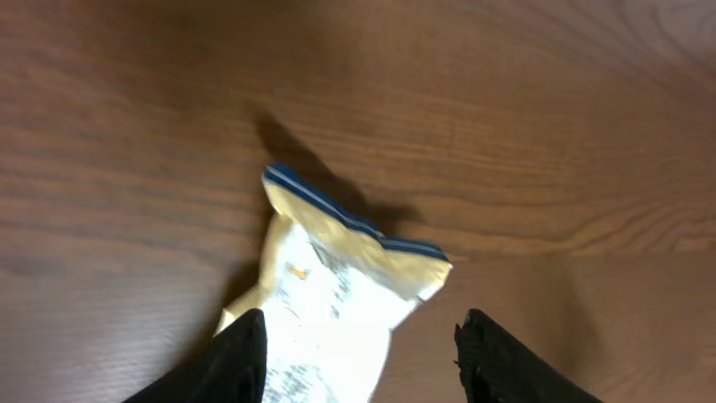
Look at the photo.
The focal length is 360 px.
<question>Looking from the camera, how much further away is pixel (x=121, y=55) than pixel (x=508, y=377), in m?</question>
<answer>0.117 m.</answer>
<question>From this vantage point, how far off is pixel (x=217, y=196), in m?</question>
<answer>0.210 m.</answer>
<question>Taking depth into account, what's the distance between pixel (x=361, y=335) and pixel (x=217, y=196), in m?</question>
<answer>0.112 m.</answer>
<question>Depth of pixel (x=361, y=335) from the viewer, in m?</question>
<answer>0.179 m.</answer>
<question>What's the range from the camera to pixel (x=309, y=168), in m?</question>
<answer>0.234 m.</answer>
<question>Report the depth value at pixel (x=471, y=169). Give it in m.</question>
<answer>0.298 m.</answer>
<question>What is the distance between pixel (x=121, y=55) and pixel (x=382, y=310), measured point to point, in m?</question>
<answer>0.184 m.</answer>
